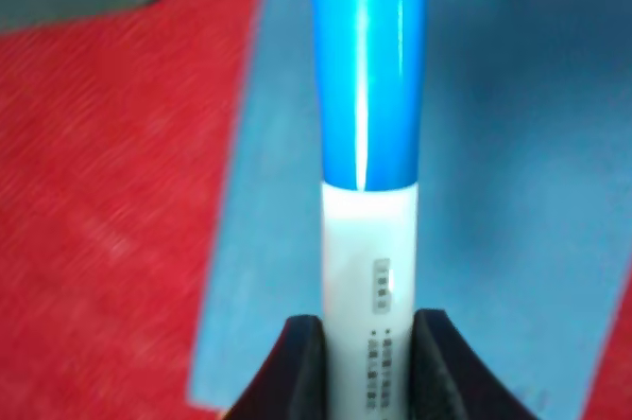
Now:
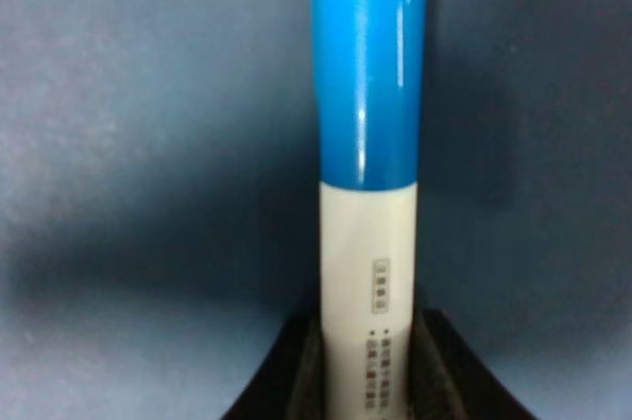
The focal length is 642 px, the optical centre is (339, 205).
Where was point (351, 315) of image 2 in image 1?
moved
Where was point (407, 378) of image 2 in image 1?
on the gripper
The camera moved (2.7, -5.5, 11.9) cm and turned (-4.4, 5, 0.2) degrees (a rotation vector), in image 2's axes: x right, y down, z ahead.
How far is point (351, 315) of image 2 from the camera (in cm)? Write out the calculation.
Match in image 1: it moved, so can't triangulate
Depth by eye ~ 10.1 cm
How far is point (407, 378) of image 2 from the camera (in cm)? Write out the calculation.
Match in image 1: it moves with the camera, so can't triangulate
Depth by eye ~ 9.6 cm
